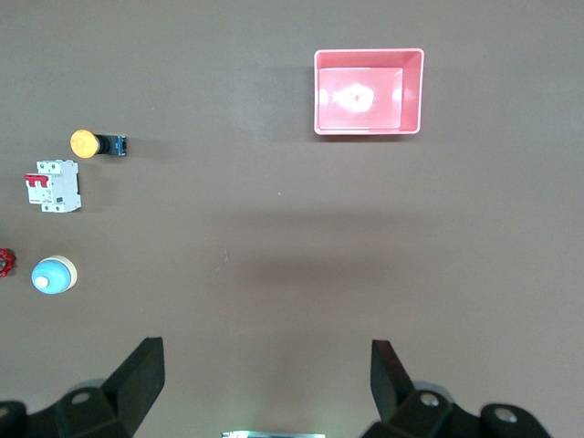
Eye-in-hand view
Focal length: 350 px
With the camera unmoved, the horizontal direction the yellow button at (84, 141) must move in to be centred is right.
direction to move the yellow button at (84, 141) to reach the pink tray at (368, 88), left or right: right
